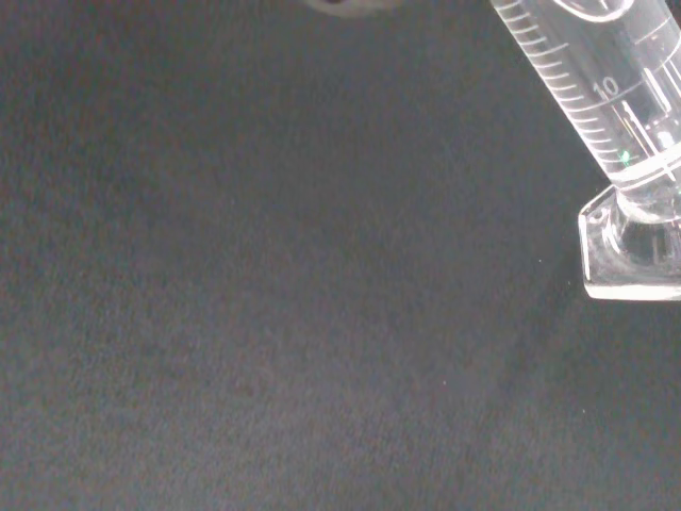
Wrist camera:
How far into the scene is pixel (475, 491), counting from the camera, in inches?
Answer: 11.9 in
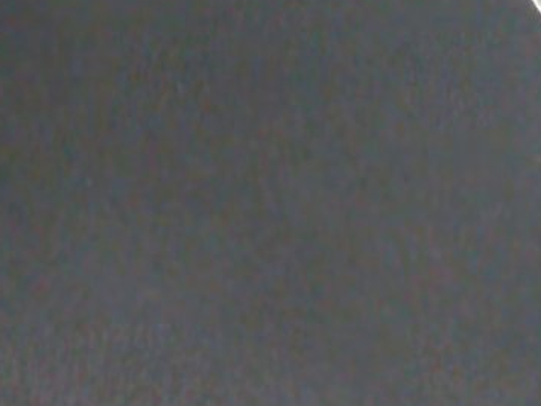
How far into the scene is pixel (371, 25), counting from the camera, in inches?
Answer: 10.4 in
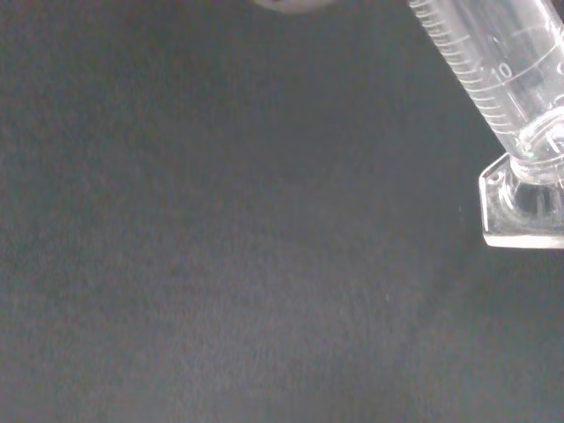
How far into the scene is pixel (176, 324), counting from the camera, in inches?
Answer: 12.1 in
